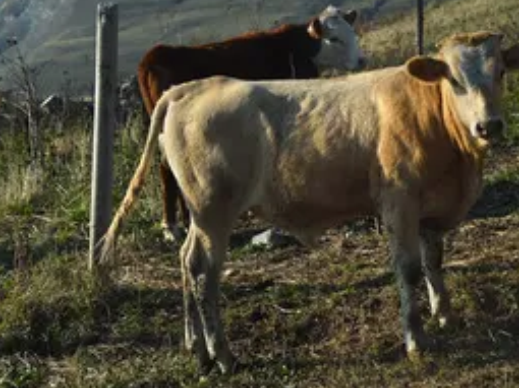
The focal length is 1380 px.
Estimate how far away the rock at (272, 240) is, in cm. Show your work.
Endpoints: (249, 244), (294, 238)
Actual size ≈ 39.0 cm
Apparent size = sqrt((294 - 249)^2 + (244 - 238)^2) = 45 px
Depth = focal length * actual size / apparent size = 1380 * 39.0 / 45 = 1196.0 cm
